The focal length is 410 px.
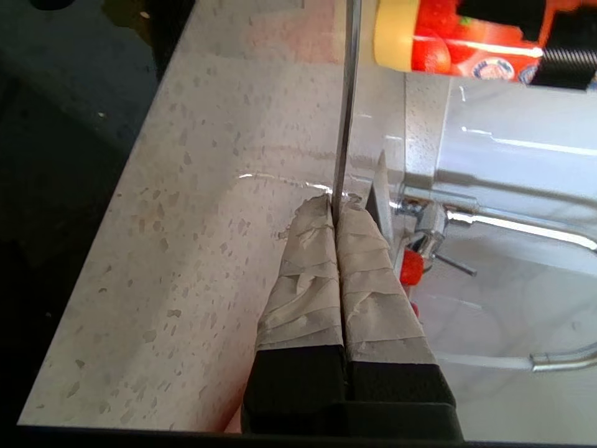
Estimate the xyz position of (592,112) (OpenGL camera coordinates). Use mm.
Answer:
(306, 116, -427)

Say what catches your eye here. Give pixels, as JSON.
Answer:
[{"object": "spoon", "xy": [347, 93]}]

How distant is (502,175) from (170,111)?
62.0cm

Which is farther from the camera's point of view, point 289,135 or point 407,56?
point 407,56

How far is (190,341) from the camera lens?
0.456 ft

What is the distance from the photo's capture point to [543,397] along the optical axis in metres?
0.824

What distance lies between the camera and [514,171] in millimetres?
596

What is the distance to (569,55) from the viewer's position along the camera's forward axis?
9.75 inches

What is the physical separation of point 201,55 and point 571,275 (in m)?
1.003

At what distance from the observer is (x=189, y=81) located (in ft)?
0.353

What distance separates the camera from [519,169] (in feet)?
1.926

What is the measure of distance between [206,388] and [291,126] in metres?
0.117

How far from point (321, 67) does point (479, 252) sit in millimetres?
865

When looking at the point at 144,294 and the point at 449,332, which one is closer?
the point at 144,294

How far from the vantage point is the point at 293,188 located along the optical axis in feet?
0.670

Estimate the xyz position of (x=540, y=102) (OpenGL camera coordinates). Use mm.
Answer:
(263, 131, -444)

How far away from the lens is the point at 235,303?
168 mm

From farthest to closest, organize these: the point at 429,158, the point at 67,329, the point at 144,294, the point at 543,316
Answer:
1. the point at 543,316
2. the point at 429,158
3. the point at 144,294
4. the point at 67,329
